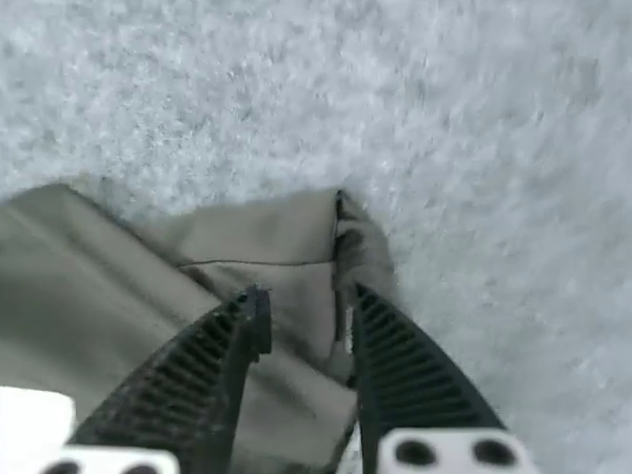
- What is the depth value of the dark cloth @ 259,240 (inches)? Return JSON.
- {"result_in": 6.0}
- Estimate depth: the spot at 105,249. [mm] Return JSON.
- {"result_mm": 145}
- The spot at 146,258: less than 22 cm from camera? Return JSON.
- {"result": true}
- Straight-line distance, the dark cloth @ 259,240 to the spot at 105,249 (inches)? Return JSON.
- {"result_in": 1.8}
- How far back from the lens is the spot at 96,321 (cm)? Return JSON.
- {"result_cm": 14.5}
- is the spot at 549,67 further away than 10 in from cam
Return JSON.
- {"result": false}
